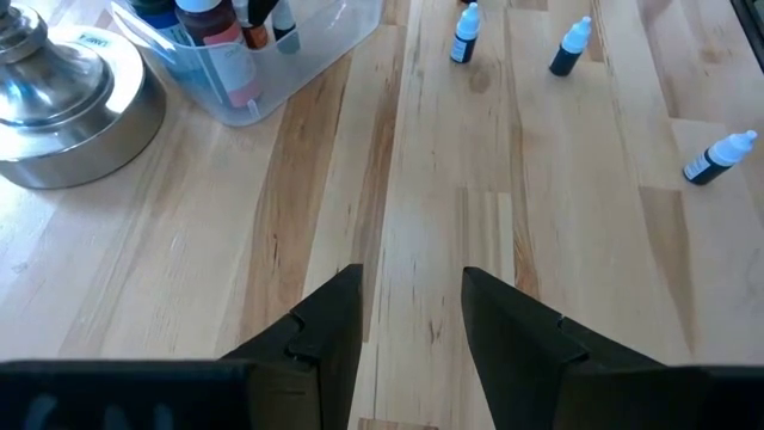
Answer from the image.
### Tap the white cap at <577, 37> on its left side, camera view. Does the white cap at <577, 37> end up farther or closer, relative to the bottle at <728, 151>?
closer

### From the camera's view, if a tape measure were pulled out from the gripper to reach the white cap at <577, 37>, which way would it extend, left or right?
right

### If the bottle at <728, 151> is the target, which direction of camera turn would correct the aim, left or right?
right

